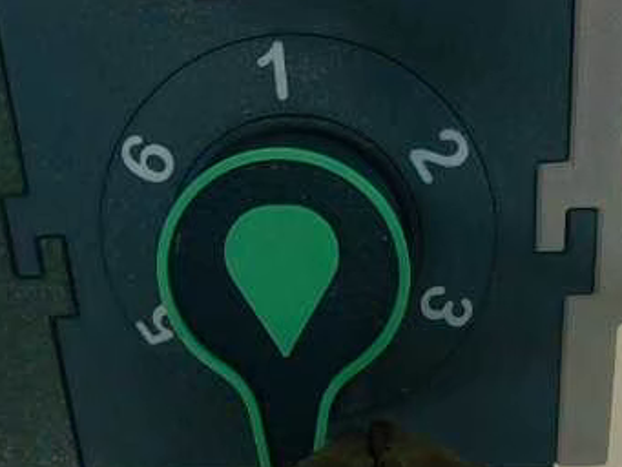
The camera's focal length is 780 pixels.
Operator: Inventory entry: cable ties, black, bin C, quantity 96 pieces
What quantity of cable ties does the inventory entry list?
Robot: 96 pieces
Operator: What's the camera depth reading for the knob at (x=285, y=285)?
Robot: about 0.126 m
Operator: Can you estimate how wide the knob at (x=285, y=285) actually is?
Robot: about 0.041 m
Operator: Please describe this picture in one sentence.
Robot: It is a close-up of a dark panel with a round, green-edged knob surrounded by pale numbers.
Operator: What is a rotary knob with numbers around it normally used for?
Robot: It is turned to choose a setting or position.
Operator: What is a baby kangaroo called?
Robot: A joey
